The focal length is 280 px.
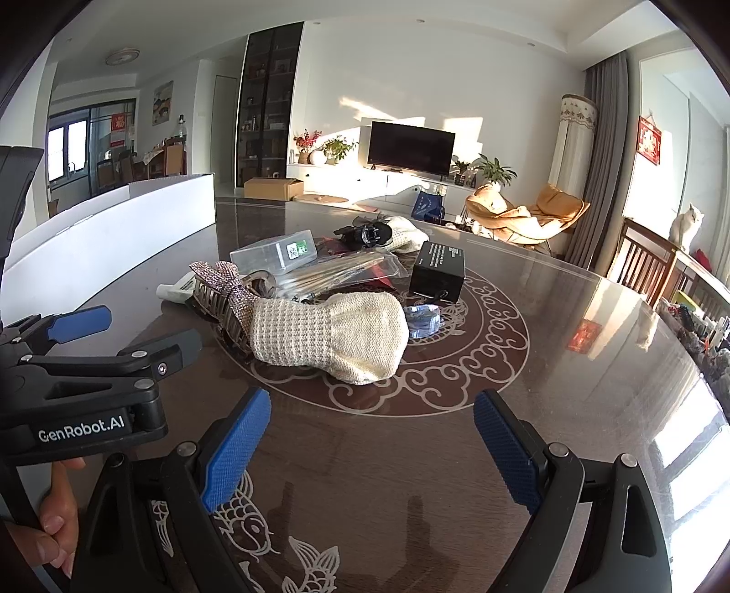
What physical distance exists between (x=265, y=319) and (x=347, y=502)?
0.122 m

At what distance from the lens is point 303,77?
88.45 inches

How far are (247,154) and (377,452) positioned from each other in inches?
147.24

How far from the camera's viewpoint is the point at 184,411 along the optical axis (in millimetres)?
152

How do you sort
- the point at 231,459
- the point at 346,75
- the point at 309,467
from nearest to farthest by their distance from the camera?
the point at 231,459 → the point at 309,467 → the point at 346,75

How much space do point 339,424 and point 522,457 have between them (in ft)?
0.398

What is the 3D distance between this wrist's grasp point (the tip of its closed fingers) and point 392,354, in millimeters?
49

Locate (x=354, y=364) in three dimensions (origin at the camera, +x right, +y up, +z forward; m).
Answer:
(-0.010, -0.032, 0.176)

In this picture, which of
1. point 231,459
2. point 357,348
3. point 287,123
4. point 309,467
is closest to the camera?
point 231,459

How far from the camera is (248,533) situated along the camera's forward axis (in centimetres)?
9.9

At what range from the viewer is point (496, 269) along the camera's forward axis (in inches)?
16.68

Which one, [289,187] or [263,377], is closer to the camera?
[263,377]

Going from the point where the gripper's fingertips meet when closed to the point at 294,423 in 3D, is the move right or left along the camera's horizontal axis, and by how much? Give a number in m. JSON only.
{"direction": "left", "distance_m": 0.049}

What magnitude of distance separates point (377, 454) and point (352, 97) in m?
3.320

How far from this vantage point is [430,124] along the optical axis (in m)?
2.387

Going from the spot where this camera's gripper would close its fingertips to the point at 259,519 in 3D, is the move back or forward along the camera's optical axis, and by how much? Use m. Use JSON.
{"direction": "back", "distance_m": 0.022}

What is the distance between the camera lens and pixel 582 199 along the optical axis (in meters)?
1.953

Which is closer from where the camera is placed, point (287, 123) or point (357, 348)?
point (357, 348)

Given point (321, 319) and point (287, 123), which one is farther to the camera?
point (287, 123)

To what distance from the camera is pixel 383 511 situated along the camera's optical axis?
0.122 metres

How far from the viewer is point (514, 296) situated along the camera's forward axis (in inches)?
13.70

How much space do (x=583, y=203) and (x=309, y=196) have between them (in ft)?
8.467

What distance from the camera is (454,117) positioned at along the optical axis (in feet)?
7.509

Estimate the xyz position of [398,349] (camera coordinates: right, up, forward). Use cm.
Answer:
(1.8, -2.3, 17.7)

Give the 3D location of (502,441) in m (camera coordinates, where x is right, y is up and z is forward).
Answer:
(0.046, -0.045, 0.083)

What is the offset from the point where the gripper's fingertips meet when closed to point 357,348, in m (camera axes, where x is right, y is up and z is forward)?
(-0.009, 0.015, 0.042)

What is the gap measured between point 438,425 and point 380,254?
193 mm
